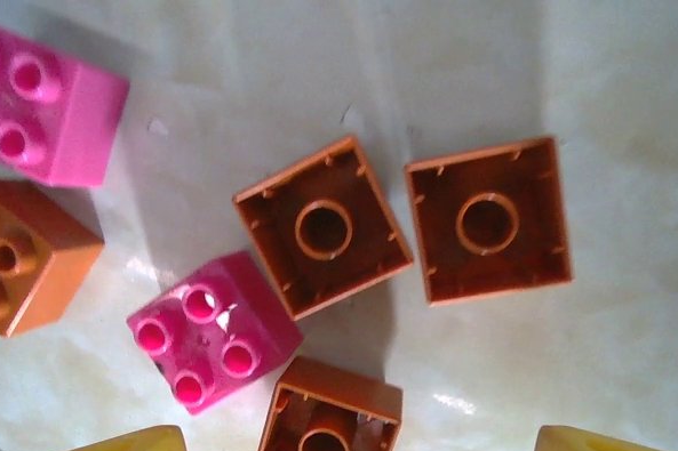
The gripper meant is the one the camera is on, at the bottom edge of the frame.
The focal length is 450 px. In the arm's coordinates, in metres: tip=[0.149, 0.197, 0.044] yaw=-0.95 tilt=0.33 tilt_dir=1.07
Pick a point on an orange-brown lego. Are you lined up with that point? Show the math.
Orange-brown lego: at (46, 251)
Where the gripper would land: (372, 405)
Error right in the picture ≈ -0.085 m
Error up in the picture ≈ 0.039 m
Picture right, in the arm's axes = (cos(yaw), sin(yaw)) = (cos(-0.95), sin(-0.95)) = (0.582, -0.813)
Picture up, in the arm's axes = (-sin(yaw), cos(yaw)) = (0.813, 0.582)
Move = error right × picture right + error up × picture up = -0.085 × (0.582, -0.813) + 0.039 × (0.813, 0.582) = (-0.018, 0.092) m
New position = tip + move = (0.149, 0.197) + (-0.018, 0.092) = (0.131, 0.289) m
Length of the move = √((-0.018)² + 0.092²) = 0.094 m
Lined up (within 0.02 m)? 0.094 ≥ 0.02, so no
